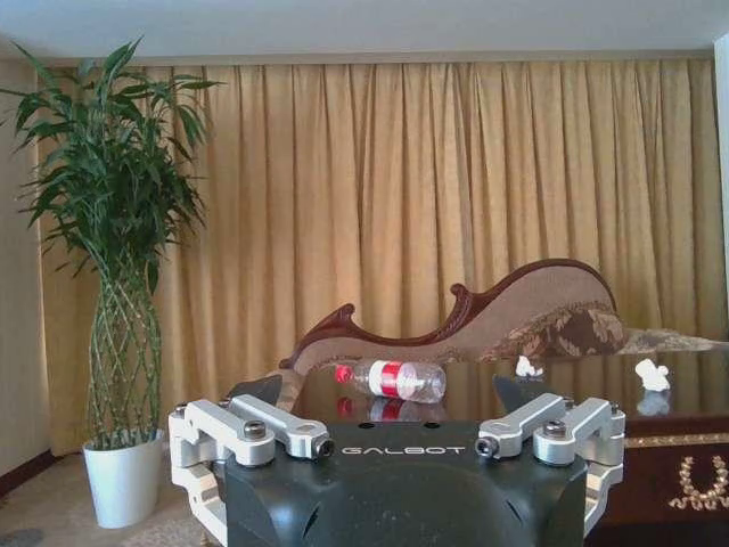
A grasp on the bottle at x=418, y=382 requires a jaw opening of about 6.0 centimetres.
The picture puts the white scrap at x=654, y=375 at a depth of 74.2 centimetres.
